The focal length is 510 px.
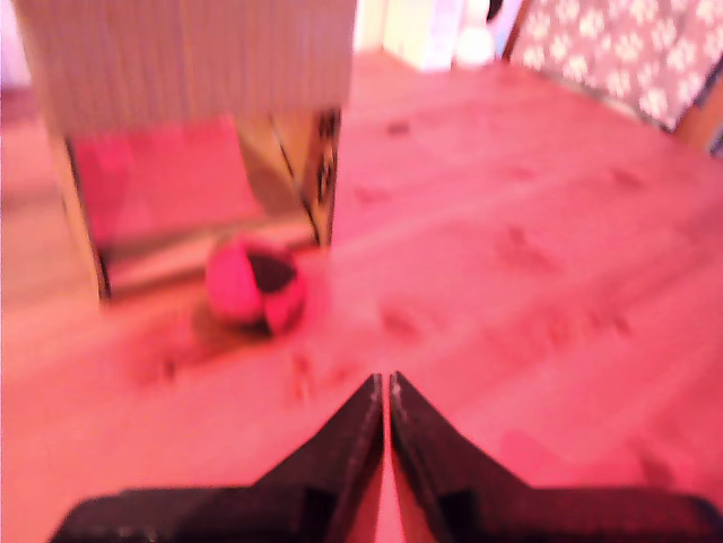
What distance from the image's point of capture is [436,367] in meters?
0.31

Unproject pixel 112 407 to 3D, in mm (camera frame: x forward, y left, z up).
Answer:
(264, 130, -68)

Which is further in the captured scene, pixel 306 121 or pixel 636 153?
pixel 636 153

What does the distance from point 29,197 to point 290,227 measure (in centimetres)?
20.7

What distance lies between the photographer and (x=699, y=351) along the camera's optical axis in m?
0.35

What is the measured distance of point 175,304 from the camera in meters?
0.33

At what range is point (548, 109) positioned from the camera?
0.68 meters

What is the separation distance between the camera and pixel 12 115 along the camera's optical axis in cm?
50.1

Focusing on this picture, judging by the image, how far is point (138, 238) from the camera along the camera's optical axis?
35.2 centimetres

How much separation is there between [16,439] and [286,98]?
0.725 ft

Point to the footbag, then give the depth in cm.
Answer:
[255, 284], 28.9 cm

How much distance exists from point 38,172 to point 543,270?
42.2 cm

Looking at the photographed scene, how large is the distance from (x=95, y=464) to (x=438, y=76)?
0.66 m

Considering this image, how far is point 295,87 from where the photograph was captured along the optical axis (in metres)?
0.29

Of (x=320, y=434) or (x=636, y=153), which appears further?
(x=636, y=153)

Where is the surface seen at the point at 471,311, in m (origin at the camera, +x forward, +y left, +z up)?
(0.352, -0.074, -0.025)

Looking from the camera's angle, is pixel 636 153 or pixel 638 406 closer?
pixel 638 406

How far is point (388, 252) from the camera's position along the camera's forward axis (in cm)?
39.4
